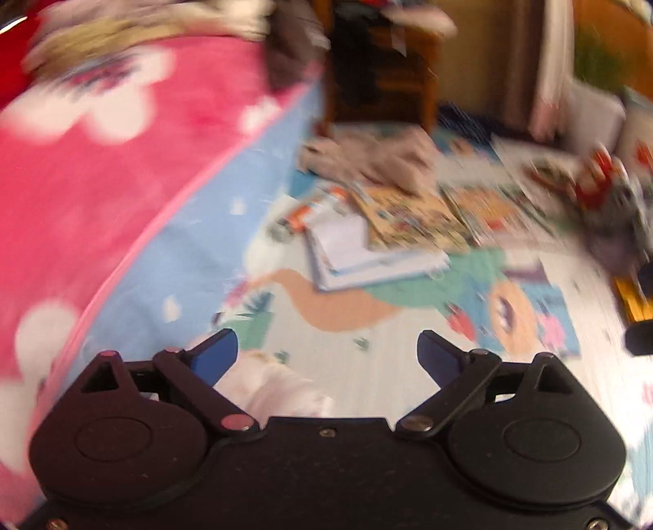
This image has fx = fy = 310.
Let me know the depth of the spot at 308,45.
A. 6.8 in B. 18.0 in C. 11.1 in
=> B.
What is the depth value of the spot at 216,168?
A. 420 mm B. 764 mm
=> A.
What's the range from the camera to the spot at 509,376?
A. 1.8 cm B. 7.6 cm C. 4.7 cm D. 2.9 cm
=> B.
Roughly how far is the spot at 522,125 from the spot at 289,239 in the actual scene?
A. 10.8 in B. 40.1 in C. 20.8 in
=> B.
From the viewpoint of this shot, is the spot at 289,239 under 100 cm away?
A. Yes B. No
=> A.
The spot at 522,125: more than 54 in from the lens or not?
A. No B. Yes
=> A.
